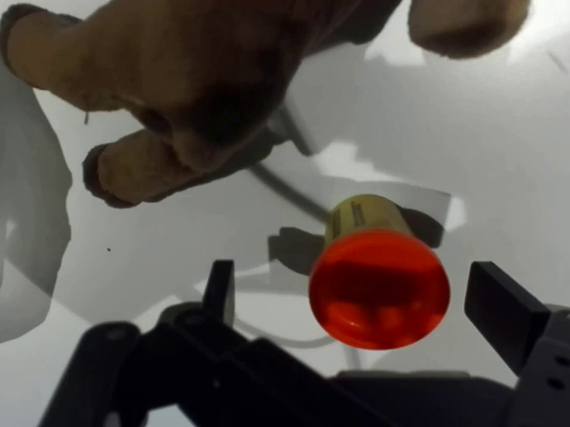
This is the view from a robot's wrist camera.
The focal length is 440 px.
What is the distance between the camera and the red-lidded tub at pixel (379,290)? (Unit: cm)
17 centimetres

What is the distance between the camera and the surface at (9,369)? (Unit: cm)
28 centimetres

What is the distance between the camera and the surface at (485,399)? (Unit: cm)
9 centimetres

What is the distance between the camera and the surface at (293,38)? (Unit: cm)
12 centimetres

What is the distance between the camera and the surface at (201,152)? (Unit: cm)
12 centimetres

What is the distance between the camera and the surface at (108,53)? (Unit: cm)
12 centimetres

